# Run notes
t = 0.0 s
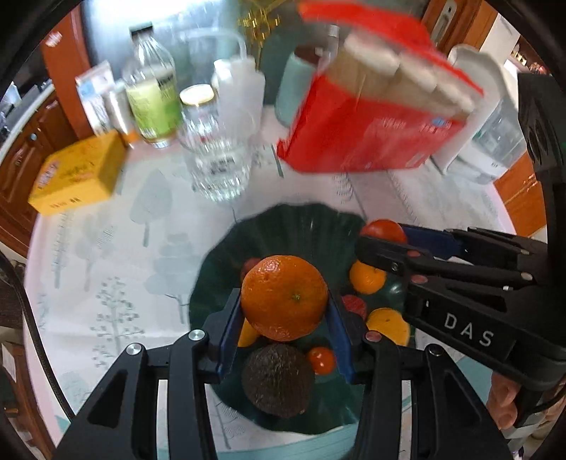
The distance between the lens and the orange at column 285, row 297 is 0.100 m.
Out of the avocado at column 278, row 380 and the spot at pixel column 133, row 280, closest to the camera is the avocado at column 278, row 380.
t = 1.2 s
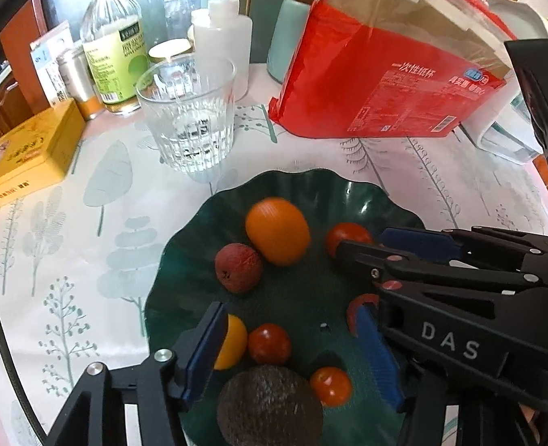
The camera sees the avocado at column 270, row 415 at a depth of 0.092 m.
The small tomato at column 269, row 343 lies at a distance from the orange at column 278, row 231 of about 0.070 m.
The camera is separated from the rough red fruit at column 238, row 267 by 0.155 m.
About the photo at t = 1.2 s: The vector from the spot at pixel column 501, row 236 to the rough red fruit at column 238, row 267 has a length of 0.166 m.
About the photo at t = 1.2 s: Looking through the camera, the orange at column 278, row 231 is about 0.157 m away.
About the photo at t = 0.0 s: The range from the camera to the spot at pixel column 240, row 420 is 0.159 m.
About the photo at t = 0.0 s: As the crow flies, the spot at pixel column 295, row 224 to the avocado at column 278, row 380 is 0.157 m.
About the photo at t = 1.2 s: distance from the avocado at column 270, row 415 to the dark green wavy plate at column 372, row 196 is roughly 0.179 m
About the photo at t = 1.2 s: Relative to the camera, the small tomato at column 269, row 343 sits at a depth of 0.138 m.
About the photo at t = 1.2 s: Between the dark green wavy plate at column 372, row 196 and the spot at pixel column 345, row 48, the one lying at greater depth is the dark green wavy plate at column 372, row 196.
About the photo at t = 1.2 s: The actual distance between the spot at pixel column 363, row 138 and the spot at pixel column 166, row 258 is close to 0.243 m.
